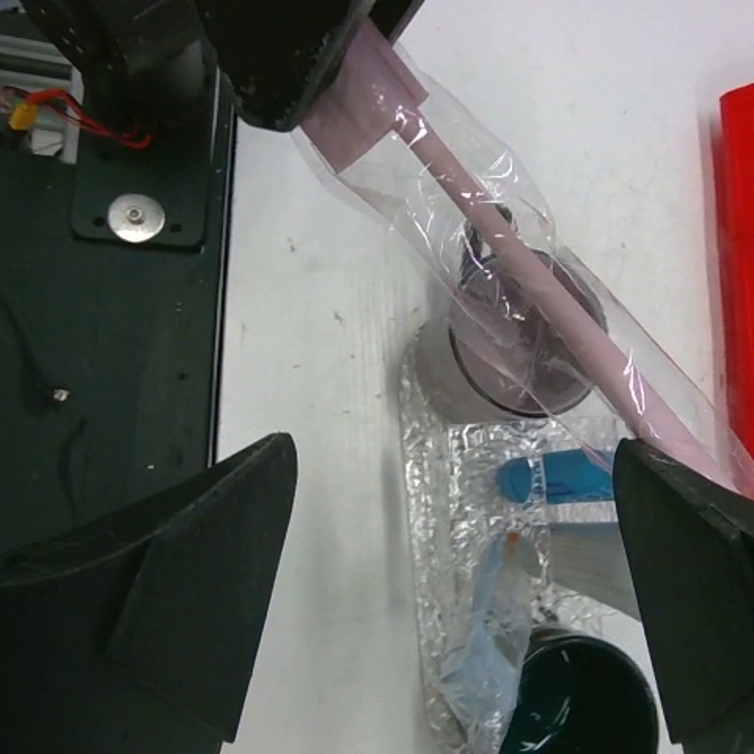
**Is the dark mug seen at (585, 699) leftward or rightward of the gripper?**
right

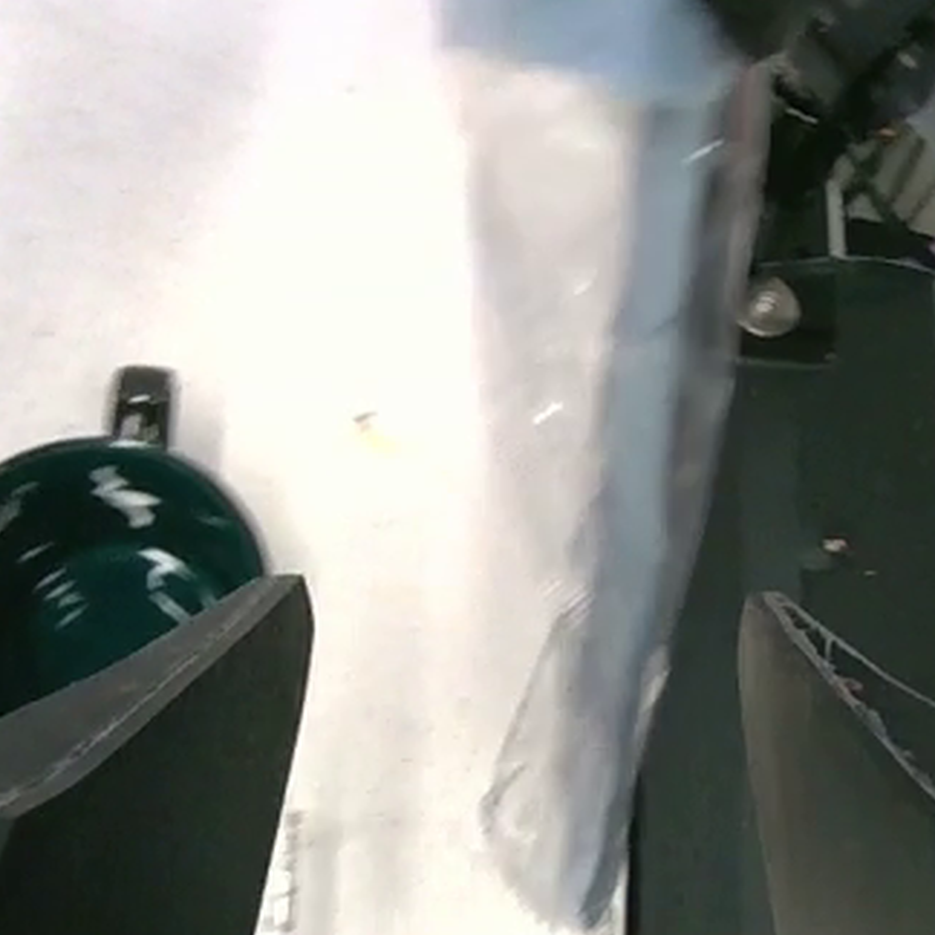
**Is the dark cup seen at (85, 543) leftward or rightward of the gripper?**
left

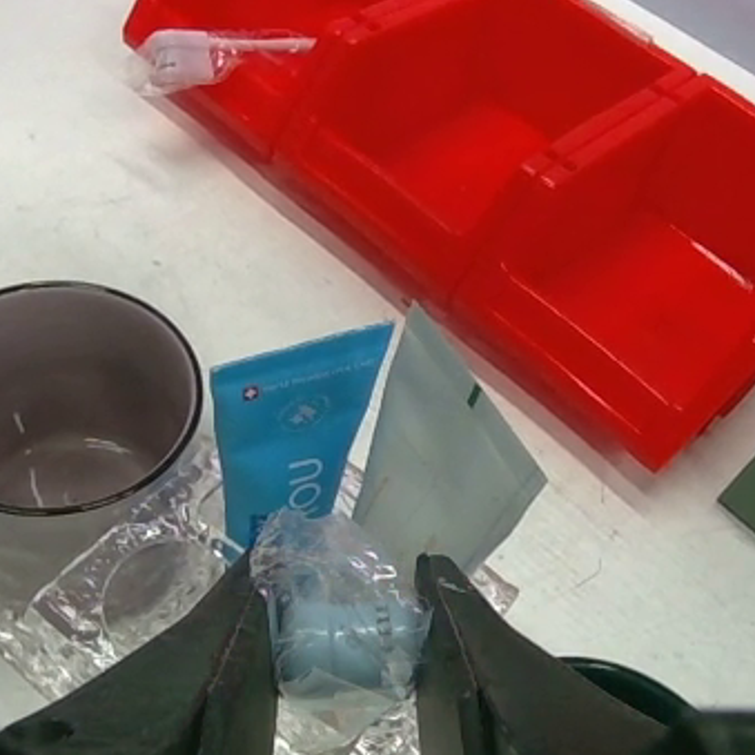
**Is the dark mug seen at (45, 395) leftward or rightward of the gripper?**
left

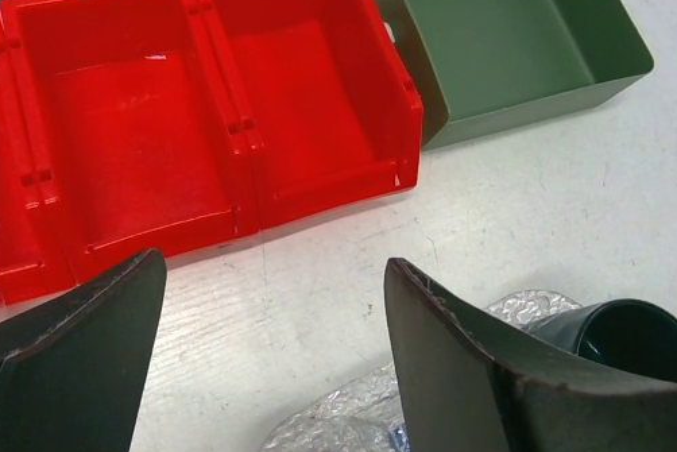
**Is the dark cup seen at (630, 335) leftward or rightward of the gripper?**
right

